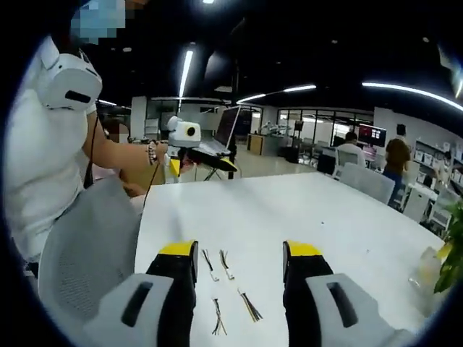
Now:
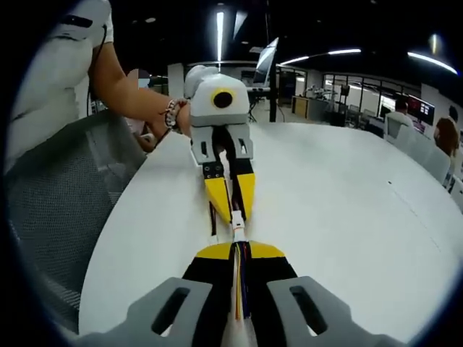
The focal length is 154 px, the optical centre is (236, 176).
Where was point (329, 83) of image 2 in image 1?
[284, 118]
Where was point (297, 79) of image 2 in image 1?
[253, 115]
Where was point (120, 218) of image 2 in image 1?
[145, 265]
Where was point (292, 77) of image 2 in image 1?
[248, 115]
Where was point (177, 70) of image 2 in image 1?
[141, 103]
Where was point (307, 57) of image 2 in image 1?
[264, 95]
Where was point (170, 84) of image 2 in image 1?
[132, 116]
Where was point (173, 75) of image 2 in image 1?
[136, 107]
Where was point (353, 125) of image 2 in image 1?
[307, 156]
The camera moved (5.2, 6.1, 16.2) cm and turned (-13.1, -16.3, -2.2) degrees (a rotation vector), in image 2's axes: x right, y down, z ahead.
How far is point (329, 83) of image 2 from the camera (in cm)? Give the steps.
Match in image 1: (284, 118)
Lens distortion: too large to triangulate
Estimated depth ≈ 462.1 cm
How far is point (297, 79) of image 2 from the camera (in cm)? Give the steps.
Match in image 1: (253, 115)
Lens distortion: too large to triangulate
Estimated depth ≈ 499.4 cm
